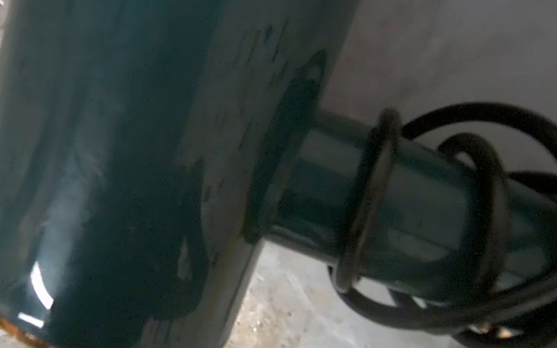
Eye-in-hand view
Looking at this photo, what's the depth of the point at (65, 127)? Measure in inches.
3.0
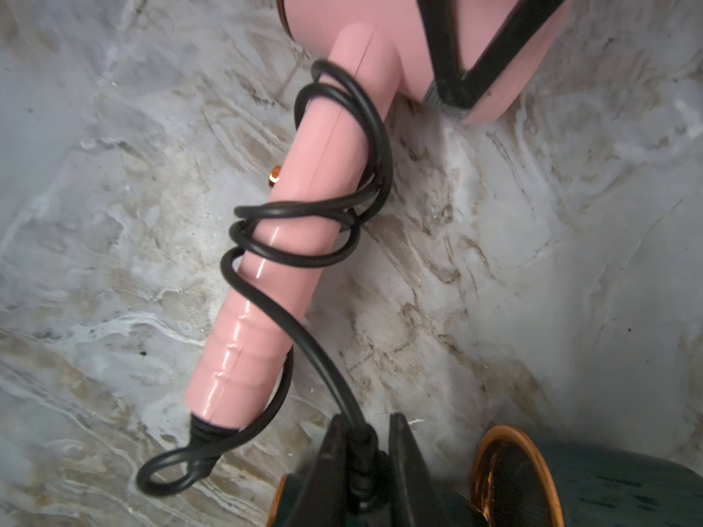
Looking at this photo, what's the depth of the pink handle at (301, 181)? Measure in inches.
4.9
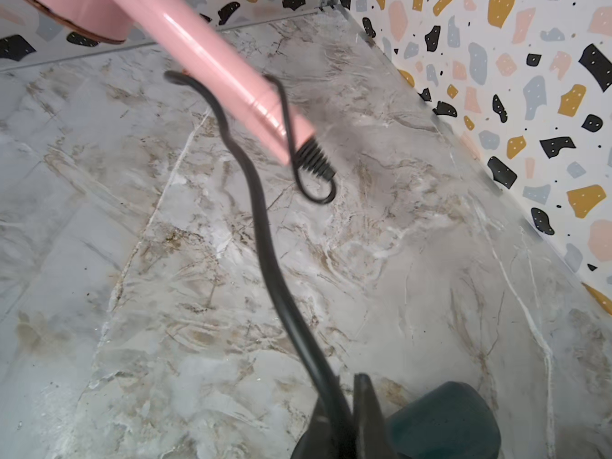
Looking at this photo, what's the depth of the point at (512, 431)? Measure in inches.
13.0
